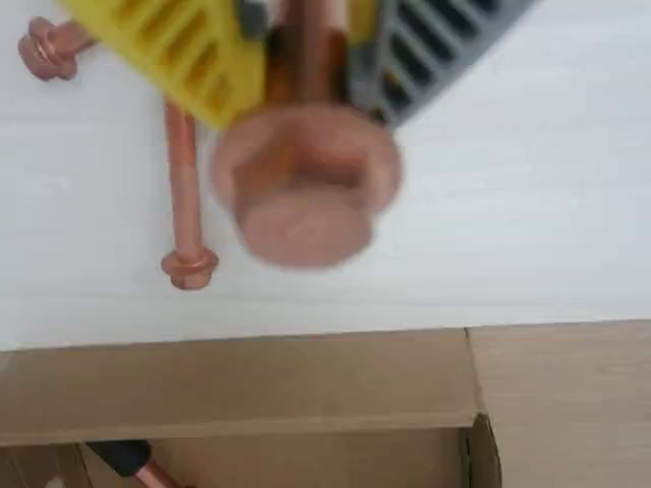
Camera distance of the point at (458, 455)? 243 mm
